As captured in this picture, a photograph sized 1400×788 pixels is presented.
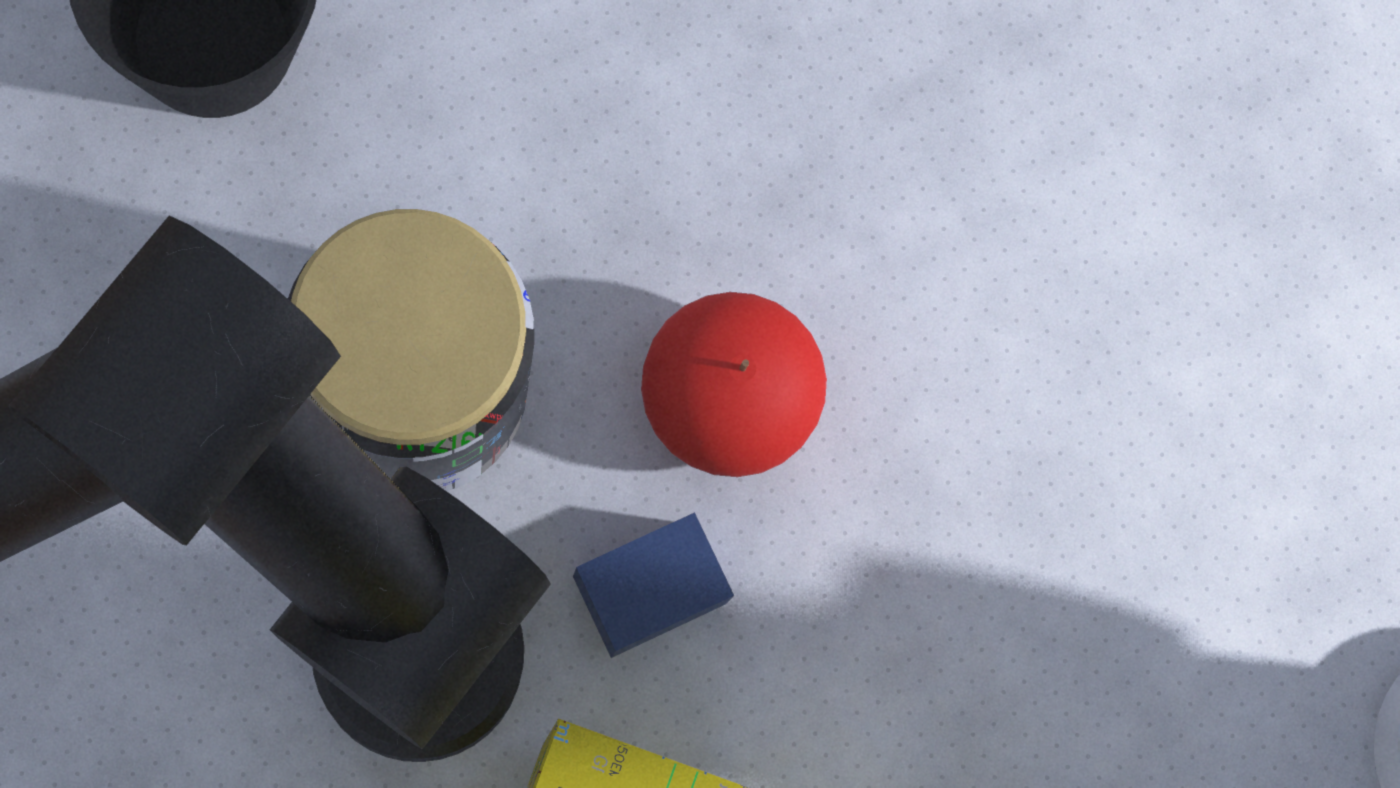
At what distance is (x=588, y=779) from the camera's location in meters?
0.851

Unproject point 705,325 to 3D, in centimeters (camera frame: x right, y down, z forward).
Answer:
(0.2, -2.5, 98.9)

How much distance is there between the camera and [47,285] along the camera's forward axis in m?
1.029

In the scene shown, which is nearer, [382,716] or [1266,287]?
[382,716]

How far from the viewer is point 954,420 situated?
1.051m

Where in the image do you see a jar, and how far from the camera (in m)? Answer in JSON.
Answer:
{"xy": [421, 342], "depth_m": 0.917}

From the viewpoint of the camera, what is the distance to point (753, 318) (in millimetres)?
990

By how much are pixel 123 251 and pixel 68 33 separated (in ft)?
0.294

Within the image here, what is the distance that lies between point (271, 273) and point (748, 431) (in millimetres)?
199

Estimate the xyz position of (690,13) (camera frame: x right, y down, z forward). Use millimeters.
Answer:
(-4, -151, 1071)

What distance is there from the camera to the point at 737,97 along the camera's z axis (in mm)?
1067

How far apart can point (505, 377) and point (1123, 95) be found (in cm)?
30.8

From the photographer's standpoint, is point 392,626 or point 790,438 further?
point 790,438

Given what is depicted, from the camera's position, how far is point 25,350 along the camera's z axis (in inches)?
40.31

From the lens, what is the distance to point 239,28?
1050 millimetres

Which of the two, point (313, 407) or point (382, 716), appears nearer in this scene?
point (313, 407)

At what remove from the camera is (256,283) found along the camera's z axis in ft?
2.249

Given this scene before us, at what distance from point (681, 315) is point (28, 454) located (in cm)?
34.0
